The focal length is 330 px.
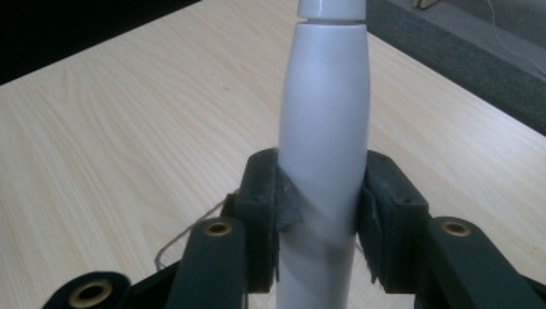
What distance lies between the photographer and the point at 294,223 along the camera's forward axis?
93mm

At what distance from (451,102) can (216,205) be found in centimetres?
27.6

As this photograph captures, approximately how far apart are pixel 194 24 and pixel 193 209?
0.286 metres

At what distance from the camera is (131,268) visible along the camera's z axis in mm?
269

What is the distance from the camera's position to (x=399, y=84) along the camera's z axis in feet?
1.239

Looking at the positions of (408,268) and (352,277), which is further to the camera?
(352,277)

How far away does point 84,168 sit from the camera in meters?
0.328

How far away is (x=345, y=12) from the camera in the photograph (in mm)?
81

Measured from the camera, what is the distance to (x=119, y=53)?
434 mm

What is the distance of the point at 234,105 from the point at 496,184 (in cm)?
27.4

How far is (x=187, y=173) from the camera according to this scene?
320mm

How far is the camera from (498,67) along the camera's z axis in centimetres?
134.8

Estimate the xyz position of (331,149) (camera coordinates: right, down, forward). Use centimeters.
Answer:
(1.5, -0.1, 8.5)

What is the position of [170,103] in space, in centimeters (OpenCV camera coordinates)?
(-11.5, -5.7, 37.6)

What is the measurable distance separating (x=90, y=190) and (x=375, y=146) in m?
0.278

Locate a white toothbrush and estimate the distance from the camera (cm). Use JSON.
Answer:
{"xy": [323, 146], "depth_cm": 8.5}

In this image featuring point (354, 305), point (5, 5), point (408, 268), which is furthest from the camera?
point (5, 5)

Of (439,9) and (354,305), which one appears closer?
(354,305)
